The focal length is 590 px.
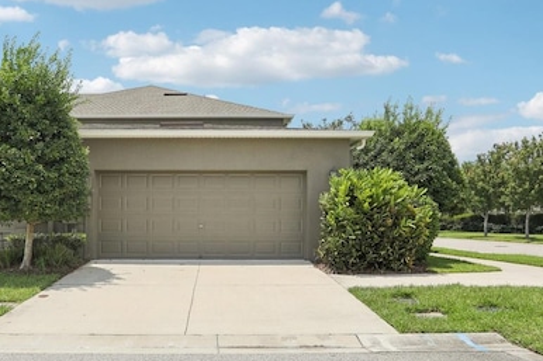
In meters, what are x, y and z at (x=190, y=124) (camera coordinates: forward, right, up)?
(18.50, -2.57, 1.78)

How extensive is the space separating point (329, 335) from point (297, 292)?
2832mm

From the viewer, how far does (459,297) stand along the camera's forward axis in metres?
9.27

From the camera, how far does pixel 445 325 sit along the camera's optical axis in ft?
24.6

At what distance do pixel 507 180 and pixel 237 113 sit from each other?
21259 mm

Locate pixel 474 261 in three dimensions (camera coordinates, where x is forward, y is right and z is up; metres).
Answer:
(16.60, 5.48, -2.22)

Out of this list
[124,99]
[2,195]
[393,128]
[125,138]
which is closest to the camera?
[2,195]

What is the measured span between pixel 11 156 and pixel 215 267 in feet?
16.1

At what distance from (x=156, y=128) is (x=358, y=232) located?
554 centimetres

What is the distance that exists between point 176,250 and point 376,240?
491 centimetres

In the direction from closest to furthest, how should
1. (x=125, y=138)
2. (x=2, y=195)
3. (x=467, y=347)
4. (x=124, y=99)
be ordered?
(x=467, y=347) < (x=2, y=195) < (x=125, y=138) < (x=124, y=99)

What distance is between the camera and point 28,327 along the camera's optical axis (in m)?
7.15

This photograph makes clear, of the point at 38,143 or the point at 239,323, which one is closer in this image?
the point at 239,323

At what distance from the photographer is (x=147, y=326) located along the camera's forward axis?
24.2 ft

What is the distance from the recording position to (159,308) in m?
8.51

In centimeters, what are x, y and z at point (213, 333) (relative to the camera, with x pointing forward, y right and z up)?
(713, -72, -187)

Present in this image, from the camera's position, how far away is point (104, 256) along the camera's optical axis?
14.2m

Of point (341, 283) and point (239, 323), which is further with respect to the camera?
point (341, 283)

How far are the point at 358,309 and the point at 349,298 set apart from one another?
2.86 ft

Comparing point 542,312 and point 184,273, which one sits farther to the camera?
point 184,273

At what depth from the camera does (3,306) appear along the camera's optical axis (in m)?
8.22

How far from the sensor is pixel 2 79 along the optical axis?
431 inches

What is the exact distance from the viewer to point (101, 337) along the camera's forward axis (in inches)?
268
